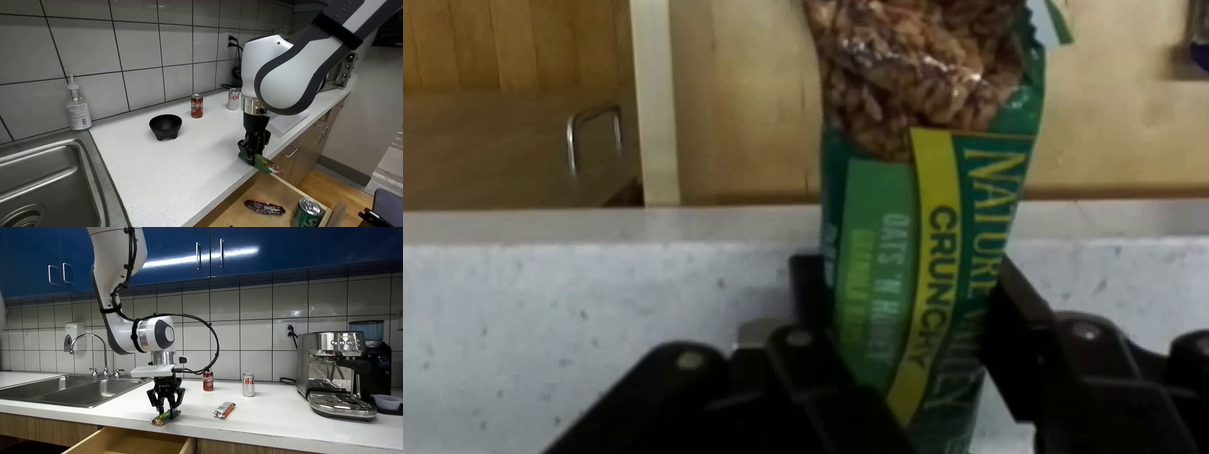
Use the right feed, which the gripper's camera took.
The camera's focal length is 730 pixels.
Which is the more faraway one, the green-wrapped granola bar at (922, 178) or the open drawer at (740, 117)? The open drawer.
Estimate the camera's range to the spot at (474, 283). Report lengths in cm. 18.4 cm.
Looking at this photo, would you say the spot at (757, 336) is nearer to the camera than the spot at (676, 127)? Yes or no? Yes.
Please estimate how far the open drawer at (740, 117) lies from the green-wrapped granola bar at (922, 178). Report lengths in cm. 20.3 cm.
